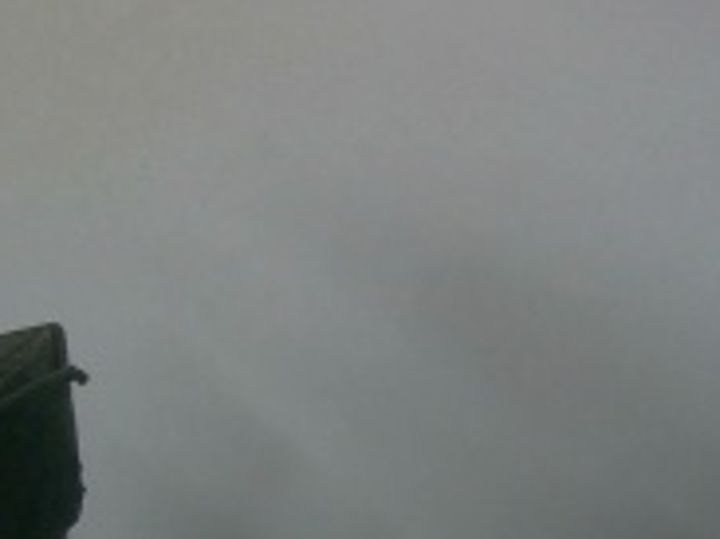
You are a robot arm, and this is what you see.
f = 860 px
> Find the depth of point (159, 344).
From the lens, point (159, 344) is about 0.15 meters away.
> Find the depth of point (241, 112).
From the lens, point (241, 112) is about 0.18 meters away.
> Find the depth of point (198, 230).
From the lens, point (198, 230) is about 0.16 meters away.
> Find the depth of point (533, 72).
From the lens, point (533, 72) is about 0.17 meters away.
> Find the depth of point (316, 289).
From the lens, point (316, 289) is about 0.15 meters away.
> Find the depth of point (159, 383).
From the lens, point (159, 383) is about 0.14 meters away.
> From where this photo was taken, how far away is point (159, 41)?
From the lens, point (159, 41) is about 0.19 meters away.
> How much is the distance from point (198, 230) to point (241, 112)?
The distance separating point (198, 230) and point (241, 112) is roughly 0.03 meters.
